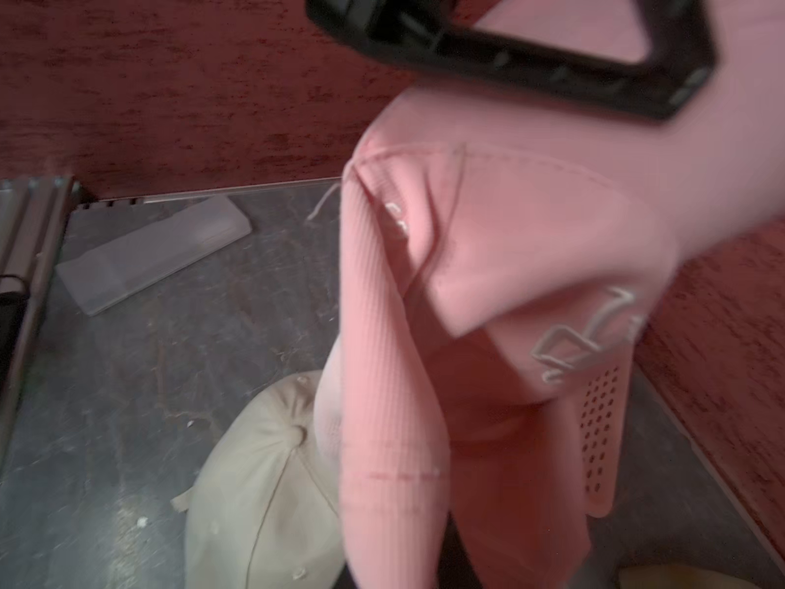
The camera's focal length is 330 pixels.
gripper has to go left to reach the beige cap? Yes.
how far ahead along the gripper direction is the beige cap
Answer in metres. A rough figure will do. 0.07 m.
